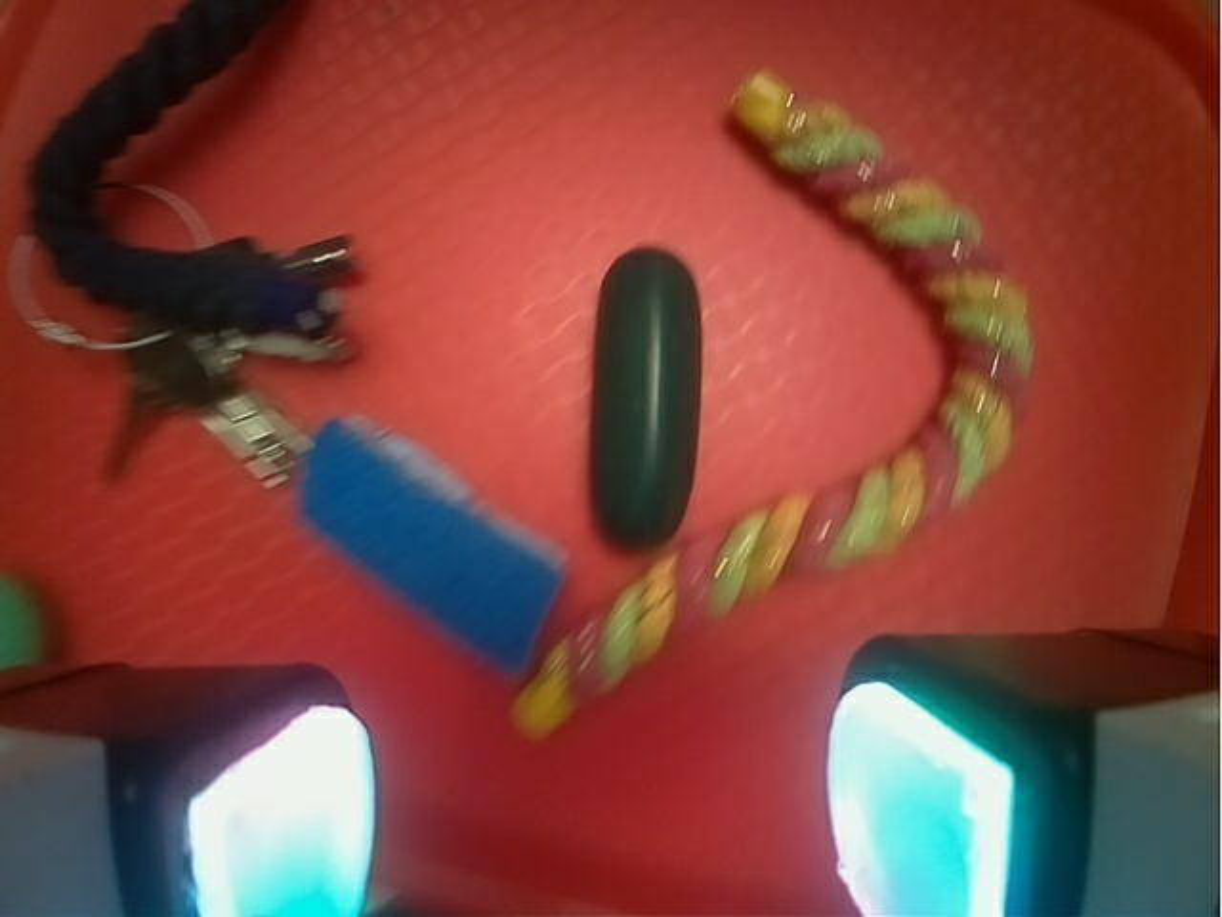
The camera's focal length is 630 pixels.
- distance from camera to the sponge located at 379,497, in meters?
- ~0.163 m
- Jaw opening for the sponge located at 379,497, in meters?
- ~0.033 m
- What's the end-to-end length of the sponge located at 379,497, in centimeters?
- ~7.5 cm
